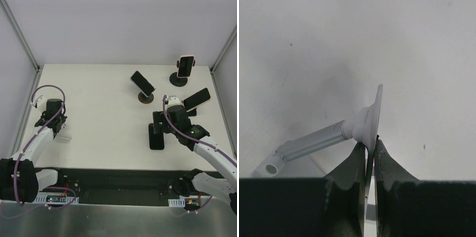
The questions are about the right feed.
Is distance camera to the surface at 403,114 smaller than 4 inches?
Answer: No
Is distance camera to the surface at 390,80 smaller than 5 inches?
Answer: No
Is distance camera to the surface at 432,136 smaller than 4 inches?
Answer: No
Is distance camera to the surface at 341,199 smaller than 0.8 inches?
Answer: No
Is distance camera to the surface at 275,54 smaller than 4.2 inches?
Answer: No
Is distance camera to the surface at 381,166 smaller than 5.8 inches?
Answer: Yes
